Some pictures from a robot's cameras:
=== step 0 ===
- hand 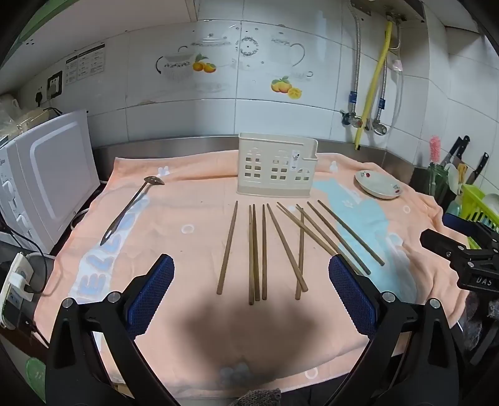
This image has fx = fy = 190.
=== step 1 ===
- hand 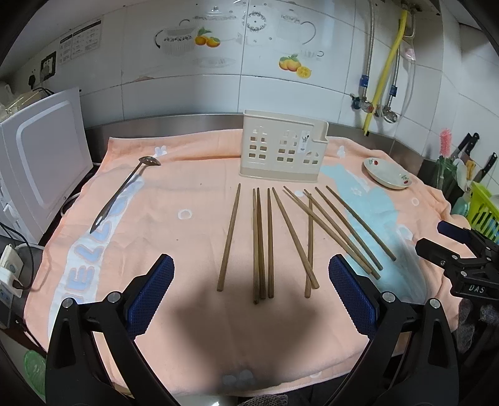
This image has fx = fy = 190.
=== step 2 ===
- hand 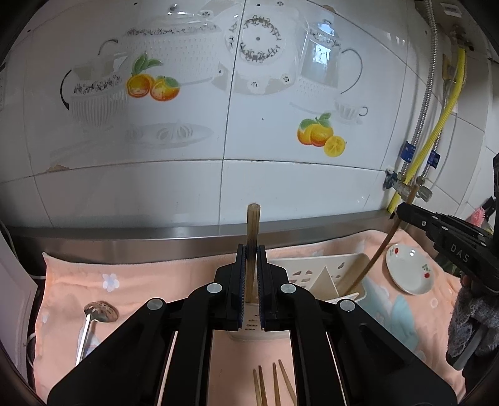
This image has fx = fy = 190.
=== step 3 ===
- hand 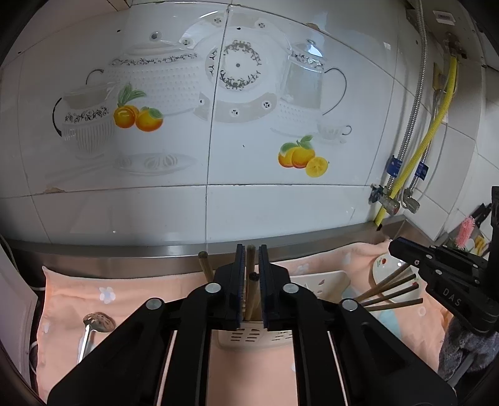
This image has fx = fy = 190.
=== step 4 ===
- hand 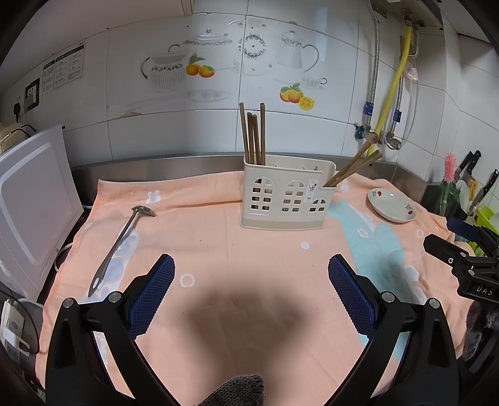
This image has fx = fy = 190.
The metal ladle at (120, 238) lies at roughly 30.5 centimetres from the camera.
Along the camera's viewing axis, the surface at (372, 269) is 31.7 centimetres out.
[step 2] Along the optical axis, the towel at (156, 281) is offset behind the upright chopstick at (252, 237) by 16.0 centimetres.
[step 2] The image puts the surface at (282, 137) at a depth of 25.1 centimetres.
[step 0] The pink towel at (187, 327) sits 19.3 centimetres from the camera.
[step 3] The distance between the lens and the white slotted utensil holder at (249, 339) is 22.5 centimetres.
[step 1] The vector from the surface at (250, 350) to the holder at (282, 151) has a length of 36.2 centimetres.
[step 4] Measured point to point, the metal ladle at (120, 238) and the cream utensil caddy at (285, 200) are 33.6 centimetres apart.
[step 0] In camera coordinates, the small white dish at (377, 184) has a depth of 58.1 centimetres.
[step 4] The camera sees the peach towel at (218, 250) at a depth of 34.4 centimetres.
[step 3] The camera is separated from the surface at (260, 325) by 19.1 centimetres.
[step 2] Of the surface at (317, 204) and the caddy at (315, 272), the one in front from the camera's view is the caddy at (315, 272).
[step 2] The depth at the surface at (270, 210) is 32.0 centimetres.
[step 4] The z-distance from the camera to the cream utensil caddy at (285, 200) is 37.2 centimetres.
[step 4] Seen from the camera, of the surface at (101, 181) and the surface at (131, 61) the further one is the surface at (101, 181).
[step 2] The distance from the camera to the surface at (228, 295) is 7.5 centimetres.
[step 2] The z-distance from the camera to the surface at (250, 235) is 11.1 centimetres.
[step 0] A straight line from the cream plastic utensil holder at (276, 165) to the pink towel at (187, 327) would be 36.9 centimetres long.
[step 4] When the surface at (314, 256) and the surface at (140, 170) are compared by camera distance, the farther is the surface at (140, 170).
